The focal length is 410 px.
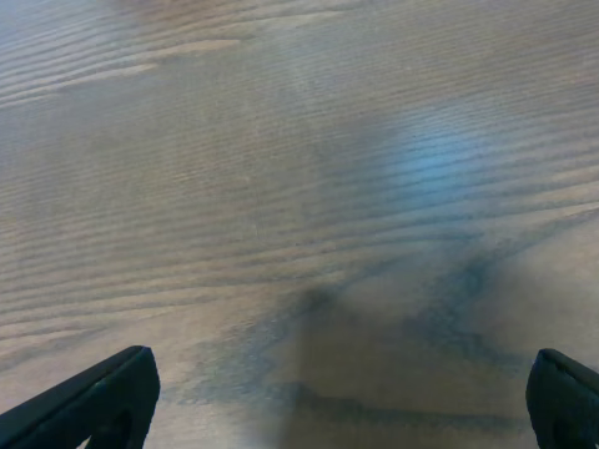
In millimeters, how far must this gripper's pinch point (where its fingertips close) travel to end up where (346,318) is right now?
88

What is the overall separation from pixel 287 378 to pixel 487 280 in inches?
3.84

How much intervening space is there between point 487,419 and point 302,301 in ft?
0.298

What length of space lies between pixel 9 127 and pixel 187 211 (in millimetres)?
170

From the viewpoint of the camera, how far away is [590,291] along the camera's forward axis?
0.519ft

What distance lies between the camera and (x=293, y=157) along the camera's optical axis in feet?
0.745

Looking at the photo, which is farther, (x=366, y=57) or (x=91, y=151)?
(x=91, y=151)

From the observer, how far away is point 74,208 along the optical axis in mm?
252

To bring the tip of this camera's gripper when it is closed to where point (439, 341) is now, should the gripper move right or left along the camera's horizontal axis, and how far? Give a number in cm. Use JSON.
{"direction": "right", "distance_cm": 5.1}

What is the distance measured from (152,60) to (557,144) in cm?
26.5

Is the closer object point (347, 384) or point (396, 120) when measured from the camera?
point (347, 384)

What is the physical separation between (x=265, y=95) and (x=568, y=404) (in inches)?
8.91

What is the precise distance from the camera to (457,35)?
0.237 meters

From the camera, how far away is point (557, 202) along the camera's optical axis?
6.99 inches

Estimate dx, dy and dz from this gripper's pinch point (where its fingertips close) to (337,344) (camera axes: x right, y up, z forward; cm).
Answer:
(0.9, -1.9, 8.2)

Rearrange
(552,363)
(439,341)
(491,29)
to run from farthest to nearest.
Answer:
(491,29), (439,341), (552,363)

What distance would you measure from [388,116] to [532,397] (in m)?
0.168

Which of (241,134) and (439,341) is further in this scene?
(241,134)

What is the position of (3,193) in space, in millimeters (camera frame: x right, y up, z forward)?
(-186, 19, 273)

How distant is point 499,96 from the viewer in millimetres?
210

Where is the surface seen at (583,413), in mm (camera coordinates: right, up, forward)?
(52, -35, 69)

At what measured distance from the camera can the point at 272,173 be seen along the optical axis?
226 mm

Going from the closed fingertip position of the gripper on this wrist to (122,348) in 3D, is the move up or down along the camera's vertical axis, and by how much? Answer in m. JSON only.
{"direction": "down", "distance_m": 0.026}

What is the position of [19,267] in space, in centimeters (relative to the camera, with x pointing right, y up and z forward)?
(-15.7, -2.4, 24.3)

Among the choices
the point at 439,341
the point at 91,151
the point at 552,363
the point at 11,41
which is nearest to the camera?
the point at 552,363

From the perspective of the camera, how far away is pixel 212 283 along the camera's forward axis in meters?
0.206

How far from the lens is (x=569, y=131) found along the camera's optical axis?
191mm
